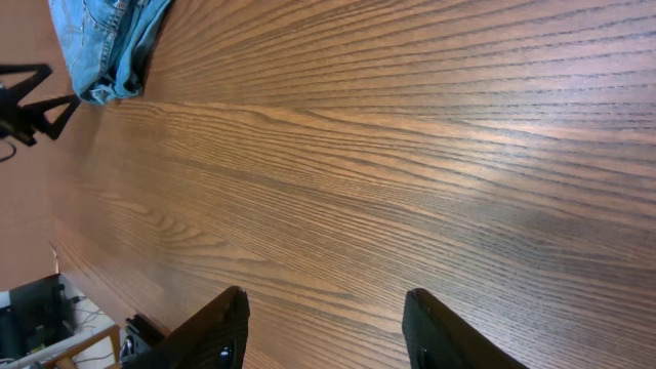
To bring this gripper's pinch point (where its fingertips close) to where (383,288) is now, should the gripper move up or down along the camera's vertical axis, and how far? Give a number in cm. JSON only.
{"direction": "down", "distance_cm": 5.6}

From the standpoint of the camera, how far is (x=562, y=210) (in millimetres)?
205

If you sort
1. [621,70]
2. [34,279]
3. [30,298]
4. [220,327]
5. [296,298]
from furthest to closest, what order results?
[30,298] > [34,279] > [296,298] > [621,70] > [220,327]

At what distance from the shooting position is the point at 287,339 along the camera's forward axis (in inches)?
14.31

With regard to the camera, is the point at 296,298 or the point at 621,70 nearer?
the point at 621,70

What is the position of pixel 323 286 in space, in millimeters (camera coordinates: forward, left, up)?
(325, 2, -101)

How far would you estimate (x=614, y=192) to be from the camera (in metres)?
0.189

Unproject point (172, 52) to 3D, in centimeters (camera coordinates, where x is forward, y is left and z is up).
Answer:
(42.4, 19.6, 16.7)

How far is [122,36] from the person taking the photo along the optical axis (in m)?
0.449

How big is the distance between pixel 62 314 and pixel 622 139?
467.8 cm

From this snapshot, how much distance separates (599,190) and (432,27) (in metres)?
0.150

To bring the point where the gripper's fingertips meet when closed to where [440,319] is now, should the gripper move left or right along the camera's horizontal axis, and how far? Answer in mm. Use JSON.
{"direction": "right", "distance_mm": 25}

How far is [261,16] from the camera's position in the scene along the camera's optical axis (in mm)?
330

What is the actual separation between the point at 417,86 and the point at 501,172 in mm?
86

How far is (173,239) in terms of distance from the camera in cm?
47.7

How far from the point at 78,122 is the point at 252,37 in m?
0.497

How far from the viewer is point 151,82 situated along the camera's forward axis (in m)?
0.464

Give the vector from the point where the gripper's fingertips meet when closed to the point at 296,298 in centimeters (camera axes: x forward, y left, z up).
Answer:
(25.3, 2.9, -8.6)

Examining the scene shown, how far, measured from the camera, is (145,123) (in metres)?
0.487

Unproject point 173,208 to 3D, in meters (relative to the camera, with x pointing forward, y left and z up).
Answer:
(0.467, 0.213, -0.036)

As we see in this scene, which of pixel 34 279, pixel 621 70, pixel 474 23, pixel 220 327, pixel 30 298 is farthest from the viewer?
pixel 30 298

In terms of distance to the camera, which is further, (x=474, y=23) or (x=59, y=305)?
(x=59, y=305)

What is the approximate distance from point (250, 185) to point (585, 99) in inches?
11.72

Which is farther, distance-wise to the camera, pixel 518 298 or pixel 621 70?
pixel 518 298

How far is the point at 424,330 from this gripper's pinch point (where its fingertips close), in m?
0.029

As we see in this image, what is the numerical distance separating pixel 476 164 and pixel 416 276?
0.100 meters

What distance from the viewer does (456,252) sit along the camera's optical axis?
246 millimetres
